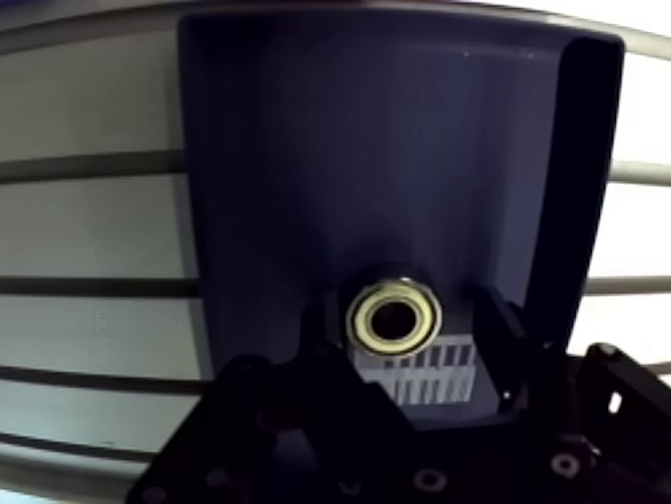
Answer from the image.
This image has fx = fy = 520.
From the camera, how far is the surface at (363, 291), in meters? -> 0.174
What's the z-distance of the surface at (30, 236) from the camera, in meters? -> 0.178
At what distance from the camera does the surface at (528, 216) appear, in meters? -> 0.174
Tell me: the surface at (275, 302) or the surface at (253, 51), which is nearer the camera? -> surface at (253, 51)
